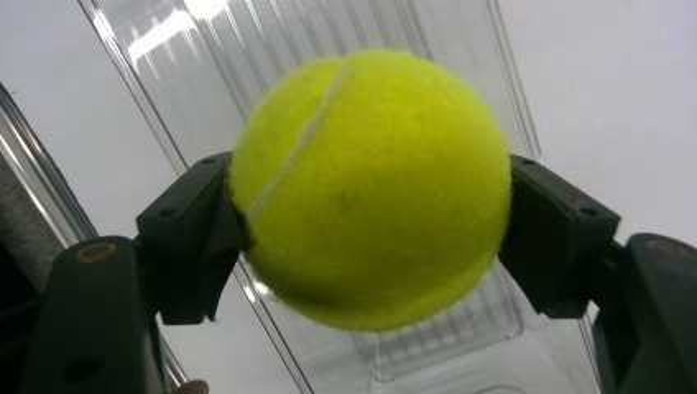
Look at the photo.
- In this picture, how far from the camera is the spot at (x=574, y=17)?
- 15.8 centimetres
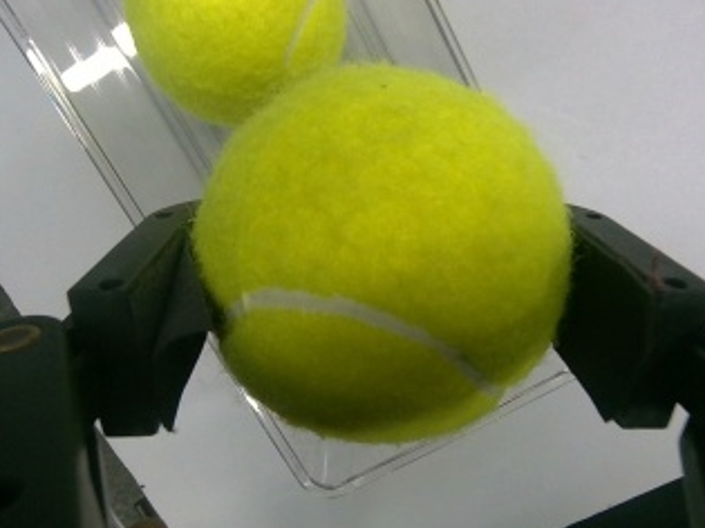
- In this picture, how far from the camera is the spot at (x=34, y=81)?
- 19.4 centimetres
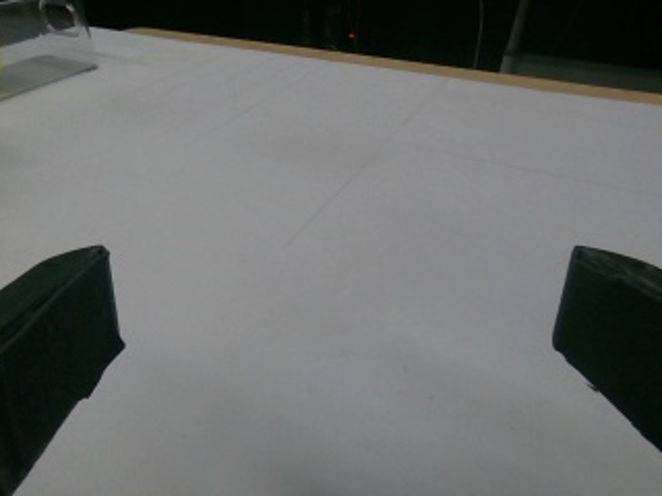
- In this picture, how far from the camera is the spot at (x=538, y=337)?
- 17.6 centimetres
